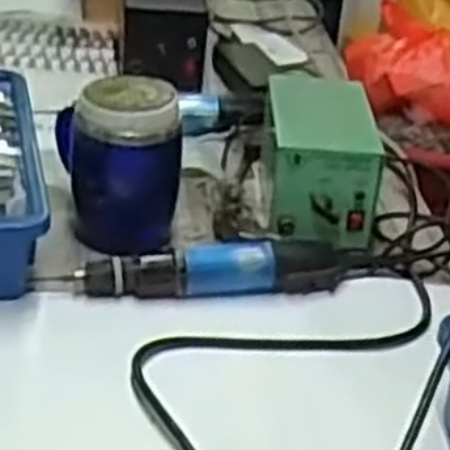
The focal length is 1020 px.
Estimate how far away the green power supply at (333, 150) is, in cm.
89.9
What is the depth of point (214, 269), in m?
0.765
